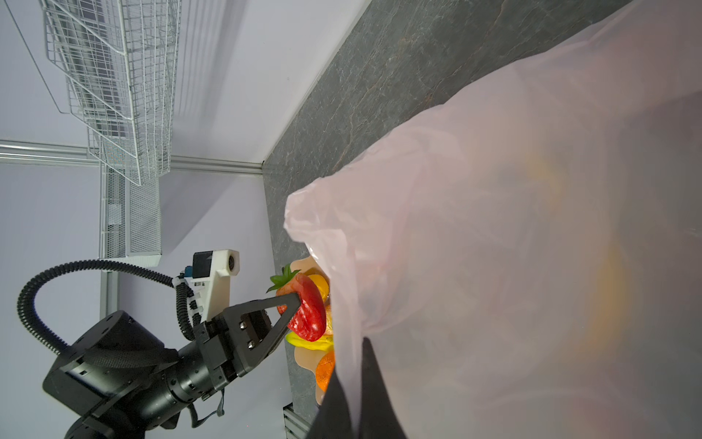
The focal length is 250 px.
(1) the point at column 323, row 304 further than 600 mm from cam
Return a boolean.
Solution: false
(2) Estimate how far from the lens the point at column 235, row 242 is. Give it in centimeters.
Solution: It's 76.4 cm away.
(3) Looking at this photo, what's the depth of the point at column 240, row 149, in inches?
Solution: About 30.3 in from the camera.
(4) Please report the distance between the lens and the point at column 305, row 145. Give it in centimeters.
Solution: 57.2 cm from the camera.
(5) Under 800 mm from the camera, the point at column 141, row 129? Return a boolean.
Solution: true
